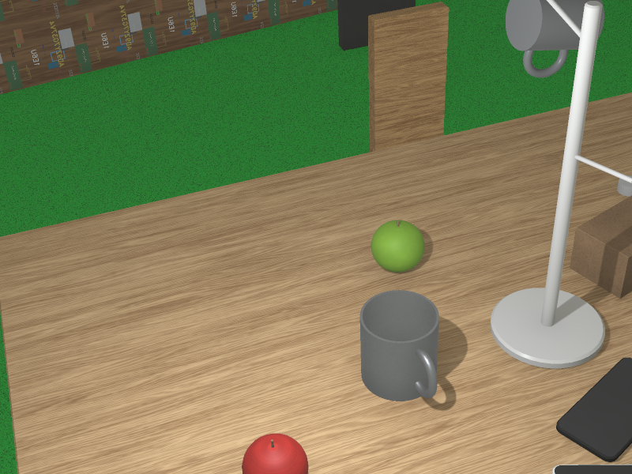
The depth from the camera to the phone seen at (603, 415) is 103.0 centimetres.
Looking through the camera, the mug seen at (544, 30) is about 98.1 centimetres away.
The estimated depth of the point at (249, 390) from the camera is 109.7 centimetres.
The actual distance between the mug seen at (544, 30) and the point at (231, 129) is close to 203.9 centimetres.
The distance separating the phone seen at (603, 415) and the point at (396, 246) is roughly 34.6 centimetres.
